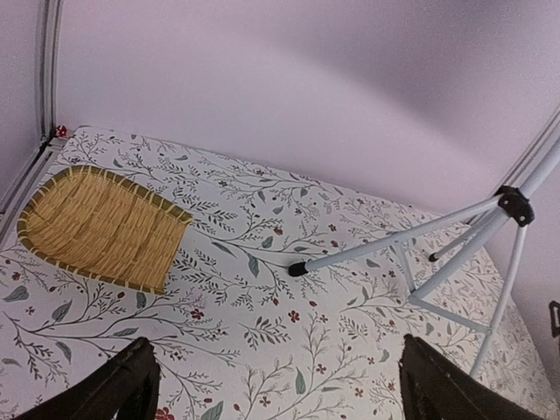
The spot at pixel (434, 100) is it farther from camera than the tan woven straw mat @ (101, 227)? yes
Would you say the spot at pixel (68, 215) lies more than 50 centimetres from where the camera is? no
